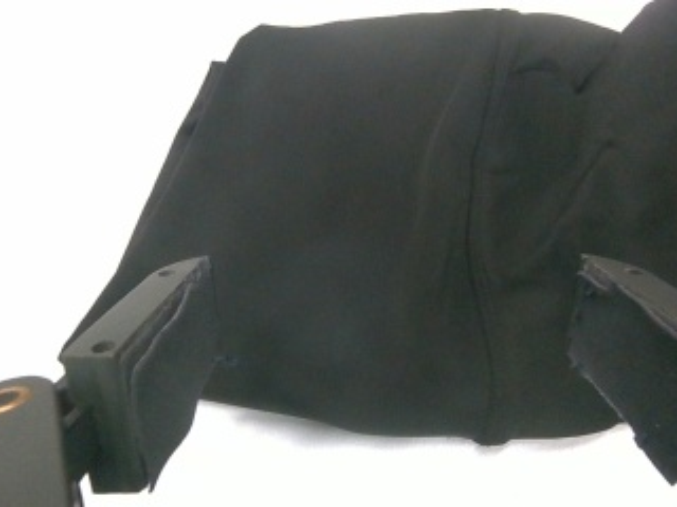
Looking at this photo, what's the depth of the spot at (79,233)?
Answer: 6.4 inches
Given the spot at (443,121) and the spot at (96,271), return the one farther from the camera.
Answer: The spot at (443,121)
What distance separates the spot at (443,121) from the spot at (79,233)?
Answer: 5.5 inches
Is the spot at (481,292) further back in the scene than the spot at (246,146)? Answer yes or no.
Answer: No
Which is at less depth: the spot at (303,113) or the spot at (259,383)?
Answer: The spot at (259,383)
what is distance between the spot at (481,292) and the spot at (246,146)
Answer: 3.9 inches
